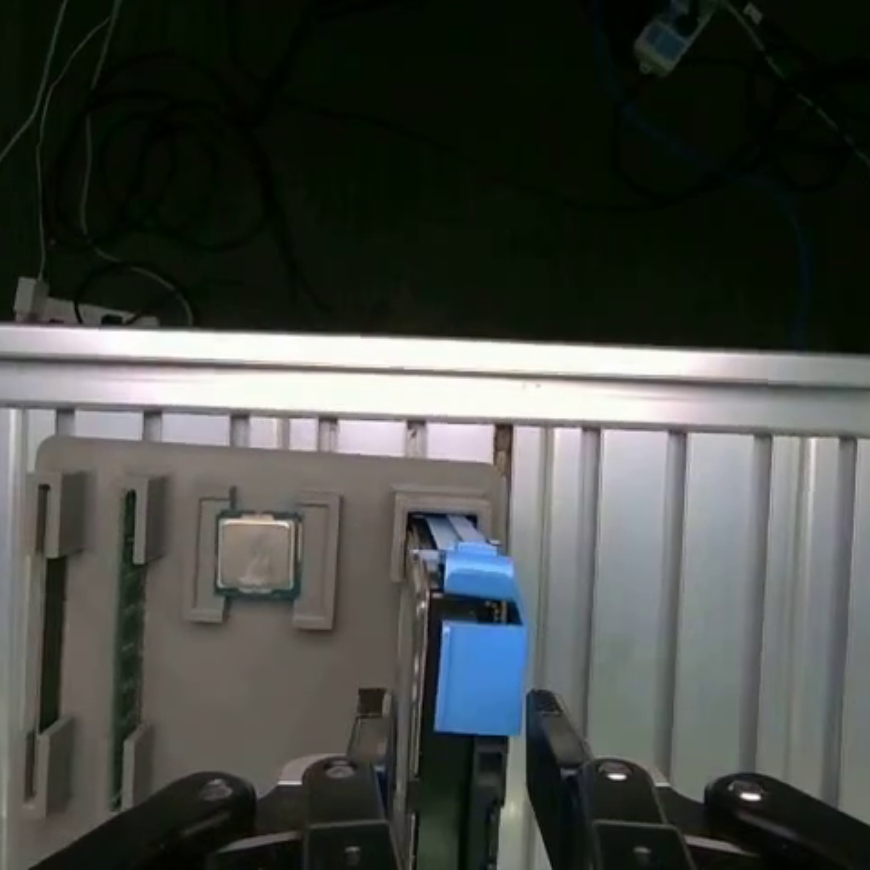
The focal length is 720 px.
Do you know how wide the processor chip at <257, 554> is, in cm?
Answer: 3.6 cm
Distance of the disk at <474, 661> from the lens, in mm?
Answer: 169 mm
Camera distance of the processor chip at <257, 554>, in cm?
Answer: 30.7 cm
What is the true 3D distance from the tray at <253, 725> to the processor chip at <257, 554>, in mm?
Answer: 81 mm
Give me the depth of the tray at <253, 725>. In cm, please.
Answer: 32.2 cm
